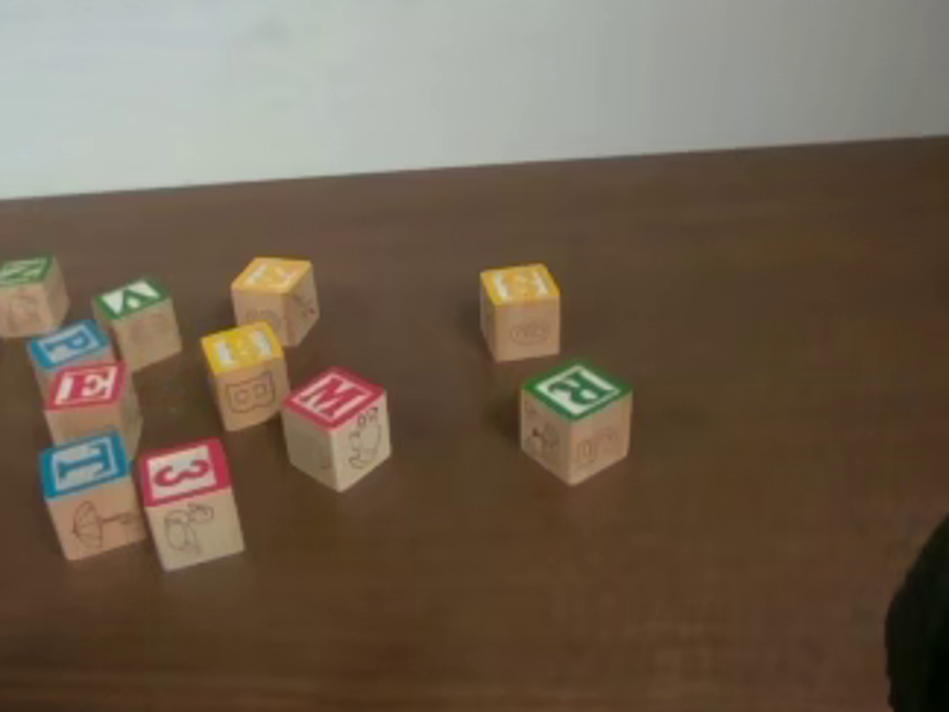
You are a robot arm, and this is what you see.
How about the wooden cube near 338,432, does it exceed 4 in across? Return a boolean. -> false
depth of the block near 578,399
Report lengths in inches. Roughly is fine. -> 14 in
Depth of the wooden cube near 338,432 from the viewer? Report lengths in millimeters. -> 351 mm
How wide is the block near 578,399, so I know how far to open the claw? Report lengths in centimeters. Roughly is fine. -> 4 cm
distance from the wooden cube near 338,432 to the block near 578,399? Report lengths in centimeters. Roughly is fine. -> 9 cm
